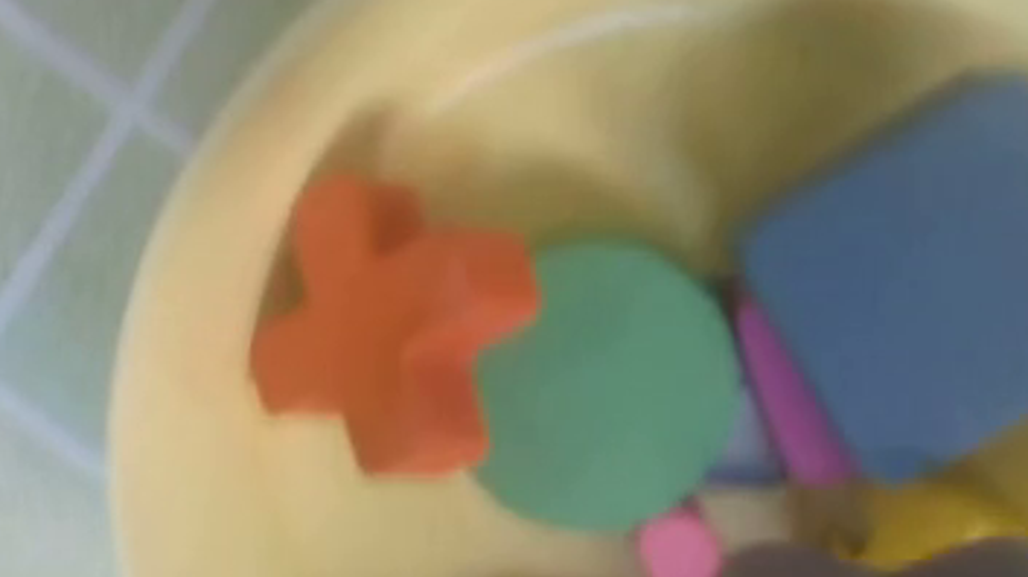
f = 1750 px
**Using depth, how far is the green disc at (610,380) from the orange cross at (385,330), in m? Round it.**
about 0.03m

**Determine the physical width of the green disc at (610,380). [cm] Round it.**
about 3cm

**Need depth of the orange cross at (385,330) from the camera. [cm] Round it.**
about 20cm

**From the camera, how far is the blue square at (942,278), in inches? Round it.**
about 8in

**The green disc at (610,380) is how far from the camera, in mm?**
about 210mm

